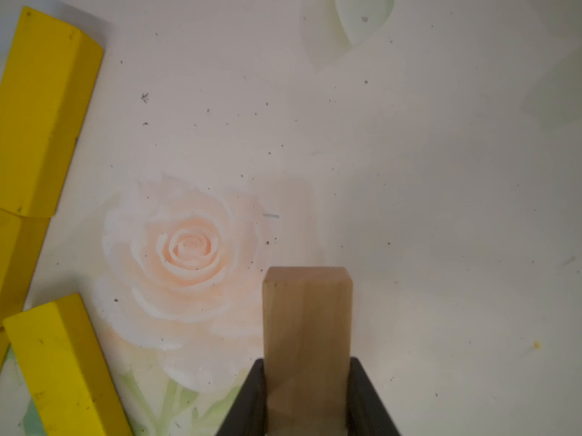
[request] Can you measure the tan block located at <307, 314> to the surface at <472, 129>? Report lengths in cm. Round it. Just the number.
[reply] 14
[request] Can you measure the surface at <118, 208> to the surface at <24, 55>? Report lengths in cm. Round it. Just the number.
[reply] 8
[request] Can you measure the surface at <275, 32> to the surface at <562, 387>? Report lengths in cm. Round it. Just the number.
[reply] 27
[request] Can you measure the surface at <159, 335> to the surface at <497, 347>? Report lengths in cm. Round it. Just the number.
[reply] 21
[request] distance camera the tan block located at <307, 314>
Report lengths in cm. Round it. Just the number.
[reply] 8
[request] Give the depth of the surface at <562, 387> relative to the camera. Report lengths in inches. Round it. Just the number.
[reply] 6
